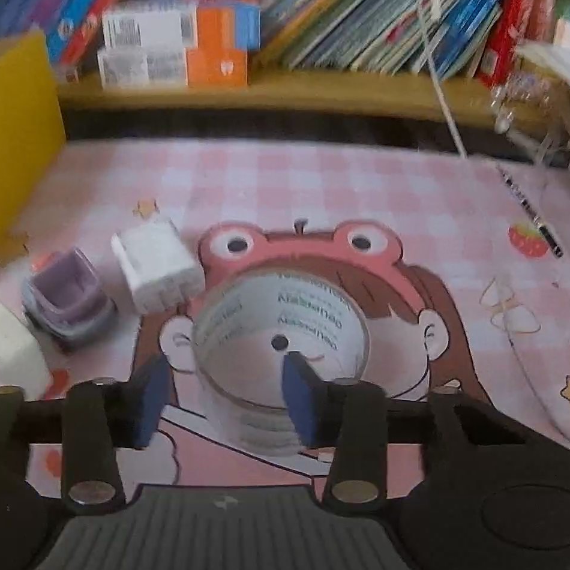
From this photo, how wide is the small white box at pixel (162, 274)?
4.1 cm
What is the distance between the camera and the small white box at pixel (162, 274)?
25.2 cm
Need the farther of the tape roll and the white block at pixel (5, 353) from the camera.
the tape roll
